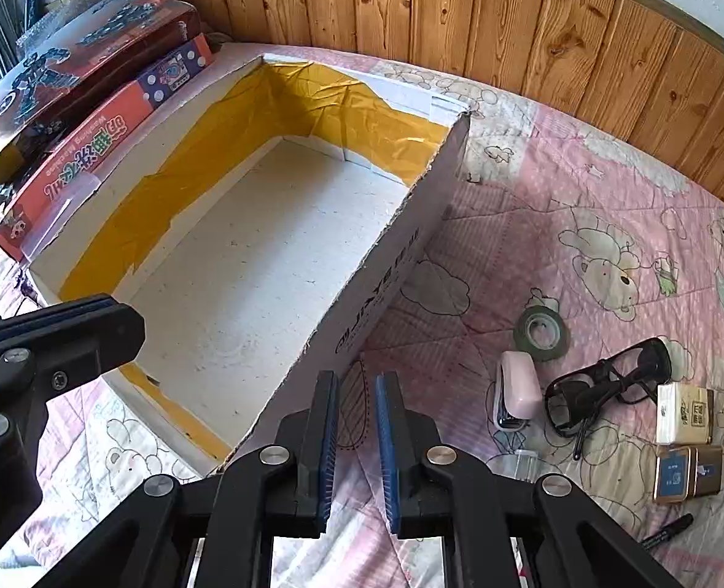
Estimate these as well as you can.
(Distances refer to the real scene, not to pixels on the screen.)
line length the spot at pixel column 401, row 428 to the spot at pixel column 48, row 311 = 10.4 centimeters
the spot at pixel column 135, row 2 vs the spot at pixel column 436, row 243 depth delta = 12.3 centimeters
the spot at pixel column 241, row 350 camera range = 30.3 centimeters
point-to-point distance the spot at pixel column 241, row 350–the spot at pixel column 436, row 243 = 20.0 centimeters
